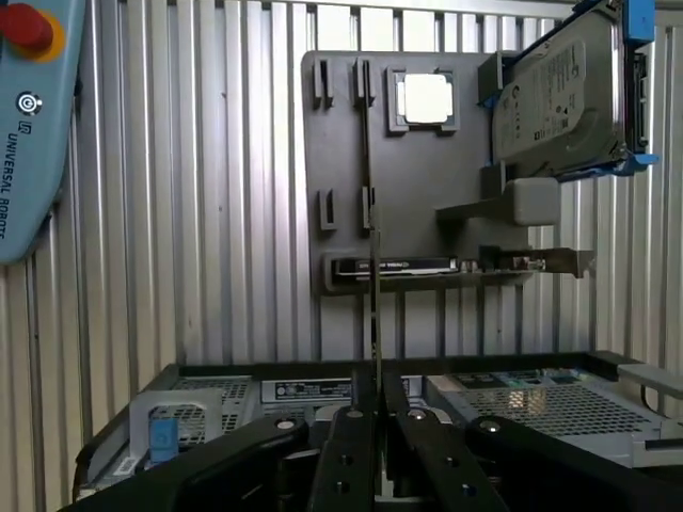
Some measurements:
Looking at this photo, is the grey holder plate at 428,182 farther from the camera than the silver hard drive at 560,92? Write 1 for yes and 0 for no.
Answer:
1
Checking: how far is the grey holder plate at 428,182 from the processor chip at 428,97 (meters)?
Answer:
Straight-line distance, the grey holder plate at 428,182 to the processor chip at 428,97: 0.074m.
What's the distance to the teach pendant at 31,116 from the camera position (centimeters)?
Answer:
The distance from the camera to the teach pendant at 31,116 is 30.9cm.
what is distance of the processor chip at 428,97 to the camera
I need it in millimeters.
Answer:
From the viewpoint of this photo, the processor chip at 428,97 is 365mm away.
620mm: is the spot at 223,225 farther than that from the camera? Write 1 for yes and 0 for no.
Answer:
0
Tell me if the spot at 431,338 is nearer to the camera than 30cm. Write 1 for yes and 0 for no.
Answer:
0
